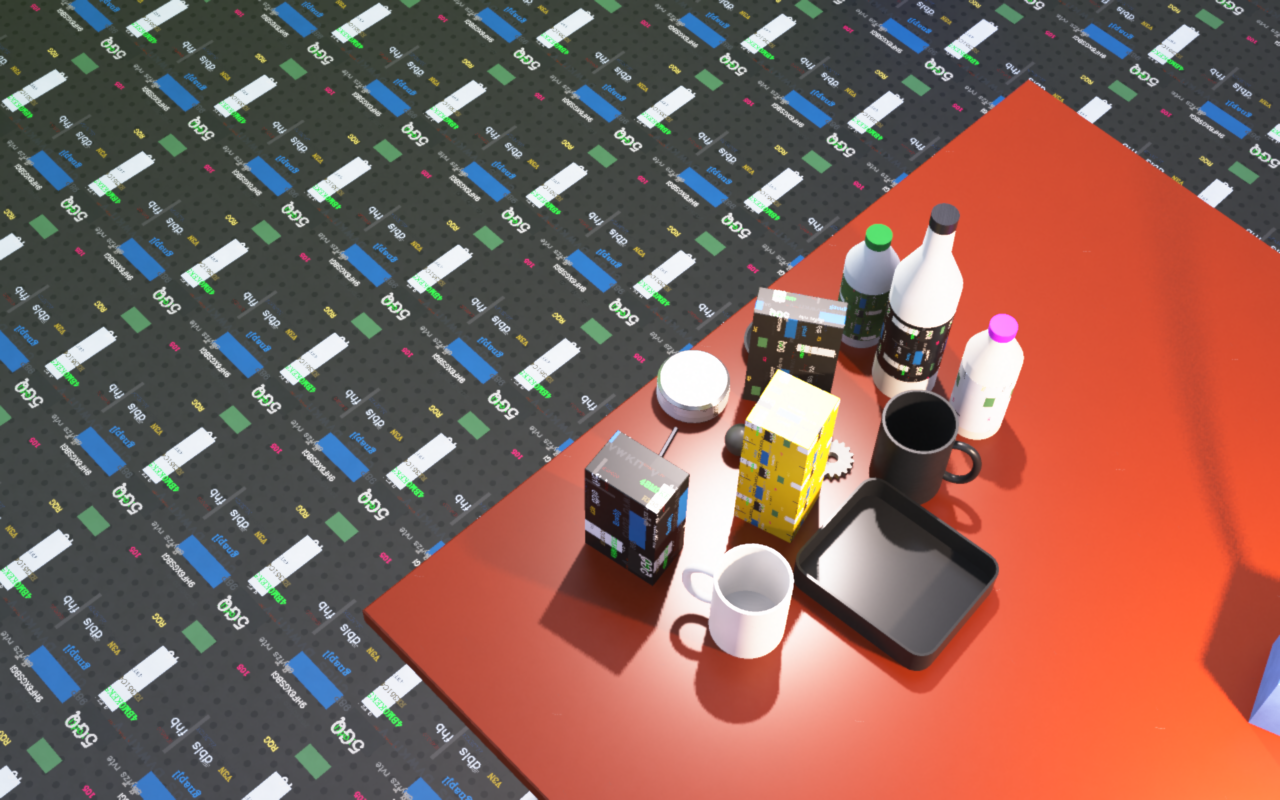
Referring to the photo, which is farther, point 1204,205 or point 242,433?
point 242,433

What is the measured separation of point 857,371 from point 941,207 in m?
0.305

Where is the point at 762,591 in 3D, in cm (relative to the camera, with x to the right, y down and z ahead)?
(13.4, 20.9, 194.0)

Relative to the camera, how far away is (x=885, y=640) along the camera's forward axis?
1.895 meters

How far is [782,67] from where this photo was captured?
11.112 ft

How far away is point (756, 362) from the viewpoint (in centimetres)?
202.1

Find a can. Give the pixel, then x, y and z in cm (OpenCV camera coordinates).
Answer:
[693,386], at (6.2, -1.6, 205.6)

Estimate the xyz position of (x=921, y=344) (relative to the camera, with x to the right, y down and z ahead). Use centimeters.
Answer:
(31.6, -6.2, 199.5)

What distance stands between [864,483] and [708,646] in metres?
0.258

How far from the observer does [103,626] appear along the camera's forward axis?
2718 millimetres

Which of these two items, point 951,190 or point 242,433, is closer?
point 951,190

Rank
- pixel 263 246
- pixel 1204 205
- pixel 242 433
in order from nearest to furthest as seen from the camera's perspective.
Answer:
pixel 1204 205 < pixel 242 433 < pixel 263 246

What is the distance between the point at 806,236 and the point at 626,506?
141.0cm

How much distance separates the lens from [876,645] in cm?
191.7

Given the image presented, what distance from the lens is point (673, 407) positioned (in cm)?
205.1

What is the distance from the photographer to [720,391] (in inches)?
80.84

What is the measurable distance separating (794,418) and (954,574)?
286mm

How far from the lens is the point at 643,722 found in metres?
1.865

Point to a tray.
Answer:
[895,573]
